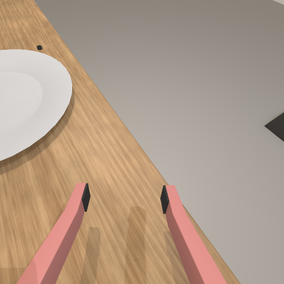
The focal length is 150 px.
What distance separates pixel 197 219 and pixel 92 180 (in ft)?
3.44

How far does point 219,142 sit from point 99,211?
4.524 feet

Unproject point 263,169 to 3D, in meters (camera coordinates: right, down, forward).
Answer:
(0.941, 0.220, 1.283)

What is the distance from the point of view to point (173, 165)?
3.904ft

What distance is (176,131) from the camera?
135.1 centimetres

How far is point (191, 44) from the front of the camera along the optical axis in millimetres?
2087

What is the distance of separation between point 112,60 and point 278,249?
2.17 metres

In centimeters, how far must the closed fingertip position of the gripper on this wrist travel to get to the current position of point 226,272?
14.0

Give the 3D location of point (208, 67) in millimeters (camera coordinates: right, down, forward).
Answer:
(780, -885, 1870)

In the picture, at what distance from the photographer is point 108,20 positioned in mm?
2197

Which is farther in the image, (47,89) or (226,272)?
(47,89)

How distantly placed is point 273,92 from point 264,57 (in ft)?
2.22

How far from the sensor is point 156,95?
154.1 centimetres

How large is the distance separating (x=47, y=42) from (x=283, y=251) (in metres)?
1.57

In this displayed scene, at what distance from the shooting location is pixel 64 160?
0.20 meters

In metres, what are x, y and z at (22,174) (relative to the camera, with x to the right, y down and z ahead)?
(-0.160, 0.044, 0.178)

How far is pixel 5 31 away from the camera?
1.069 feet

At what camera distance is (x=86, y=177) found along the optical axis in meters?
0.19

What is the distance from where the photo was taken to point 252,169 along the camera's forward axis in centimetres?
127.0

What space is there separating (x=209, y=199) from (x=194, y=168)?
0.23m

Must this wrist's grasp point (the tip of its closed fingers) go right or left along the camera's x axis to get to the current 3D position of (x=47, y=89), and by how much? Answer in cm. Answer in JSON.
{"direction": "left", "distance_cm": 15.2}
